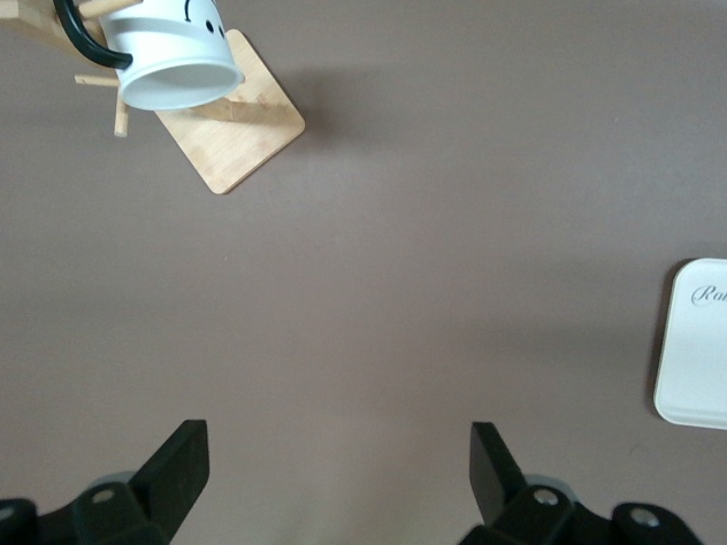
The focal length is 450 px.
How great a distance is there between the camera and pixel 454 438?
24.79 inches

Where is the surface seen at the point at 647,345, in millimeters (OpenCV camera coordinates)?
(374, 96, 580)

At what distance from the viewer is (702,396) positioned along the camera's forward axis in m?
0.574

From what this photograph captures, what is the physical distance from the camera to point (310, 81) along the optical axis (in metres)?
0.591

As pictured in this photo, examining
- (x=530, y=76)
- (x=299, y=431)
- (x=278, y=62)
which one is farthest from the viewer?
(x=299, y=431)

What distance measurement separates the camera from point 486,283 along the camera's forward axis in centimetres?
59.6

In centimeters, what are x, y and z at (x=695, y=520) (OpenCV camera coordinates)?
(45.6, 34.1, 60.2)

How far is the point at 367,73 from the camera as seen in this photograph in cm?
58.0

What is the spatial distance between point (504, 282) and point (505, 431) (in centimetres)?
21.2

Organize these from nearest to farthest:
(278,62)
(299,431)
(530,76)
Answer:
(530,76) < (278,62) < (299,431)

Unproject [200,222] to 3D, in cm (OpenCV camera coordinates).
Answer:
(-23.2, -7.1, 63.6)

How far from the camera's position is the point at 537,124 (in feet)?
1.844

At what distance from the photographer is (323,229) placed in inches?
24.20

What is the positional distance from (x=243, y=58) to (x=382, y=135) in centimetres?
21.0

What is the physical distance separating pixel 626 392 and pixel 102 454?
0.790 m

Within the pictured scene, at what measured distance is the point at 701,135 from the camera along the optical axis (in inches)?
21.23

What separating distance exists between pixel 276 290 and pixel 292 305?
0.102 ft

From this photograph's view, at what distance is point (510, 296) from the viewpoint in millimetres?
594

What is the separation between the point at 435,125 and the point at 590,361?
37.6 centimetres

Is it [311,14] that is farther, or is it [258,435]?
[258,435]

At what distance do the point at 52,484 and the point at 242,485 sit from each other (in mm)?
327

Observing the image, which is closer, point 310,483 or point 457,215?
point 457,215
